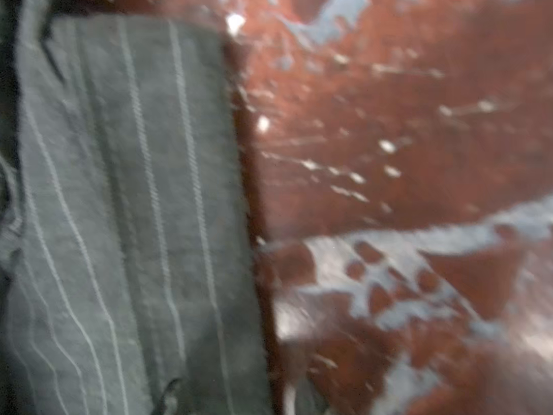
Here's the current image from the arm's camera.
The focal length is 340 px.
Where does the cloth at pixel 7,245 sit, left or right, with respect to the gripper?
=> left
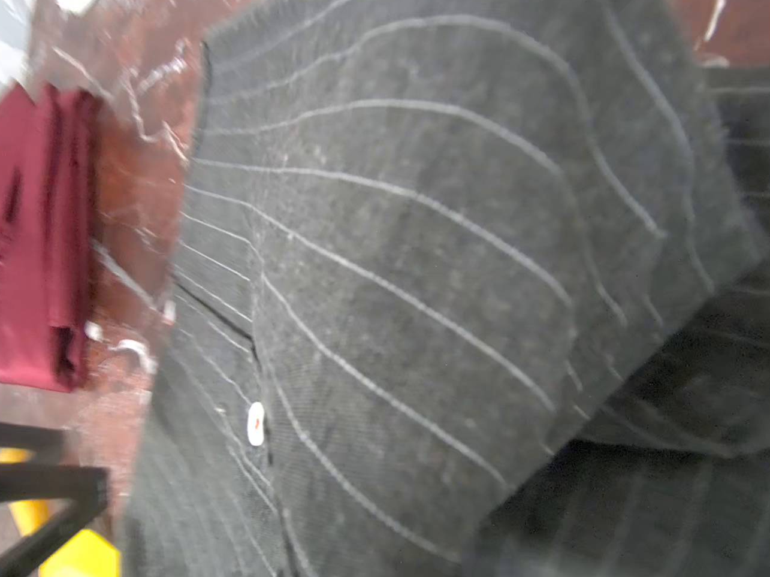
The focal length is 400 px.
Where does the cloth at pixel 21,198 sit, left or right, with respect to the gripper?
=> left
